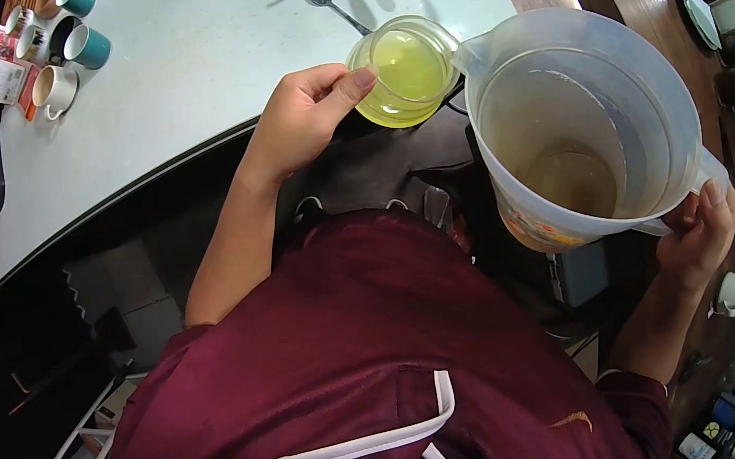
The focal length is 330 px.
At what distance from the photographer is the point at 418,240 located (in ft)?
1.270

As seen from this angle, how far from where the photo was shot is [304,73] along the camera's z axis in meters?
0.234

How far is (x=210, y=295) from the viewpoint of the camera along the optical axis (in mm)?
293

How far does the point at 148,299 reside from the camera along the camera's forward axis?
4.798 feet

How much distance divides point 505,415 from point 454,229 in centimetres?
107.3

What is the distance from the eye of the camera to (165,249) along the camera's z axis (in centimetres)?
146.5

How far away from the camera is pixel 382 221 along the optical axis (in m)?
0.436

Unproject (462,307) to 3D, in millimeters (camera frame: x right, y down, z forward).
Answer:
(84, 69, 278)

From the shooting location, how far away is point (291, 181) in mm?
1405

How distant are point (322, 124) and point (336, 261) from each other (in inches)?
5.52

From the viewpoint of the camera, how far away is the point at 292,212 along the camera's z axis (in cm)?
139.2

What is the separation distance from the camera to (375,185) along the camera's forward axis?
1431 millimetres

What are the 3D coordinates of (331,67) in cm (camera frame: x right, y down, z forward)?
(-2.9, -12.9, 23.9)

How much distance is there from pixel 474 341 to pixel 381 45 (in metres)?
0.340

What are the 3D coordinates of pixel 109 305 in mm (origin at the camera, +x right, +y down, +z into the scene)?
(-1366, 422, 1313)
